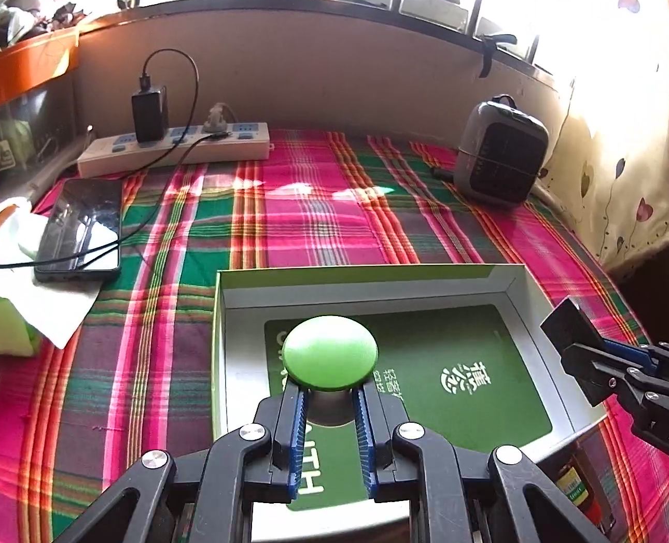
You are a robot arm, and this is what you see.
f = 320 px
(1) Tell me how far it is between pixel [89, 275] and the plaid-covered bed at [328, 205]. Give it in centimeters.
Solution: 22.4 cm.
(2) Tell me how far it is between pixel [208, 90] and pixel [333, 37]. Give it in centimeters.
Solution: 21.3 cm.
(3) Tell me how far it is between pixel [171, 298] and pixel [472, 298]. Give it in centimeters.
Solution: 23.1 cm.
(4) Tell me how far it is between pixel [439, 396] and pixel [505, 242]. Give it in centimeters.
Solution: 23.0 cm.
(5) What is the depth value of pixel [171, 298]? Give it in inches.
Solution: 7.9 in.
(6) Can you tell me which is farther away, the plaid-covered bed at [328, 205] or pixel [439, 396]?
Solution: The plaid-covered bed at [328, 205].
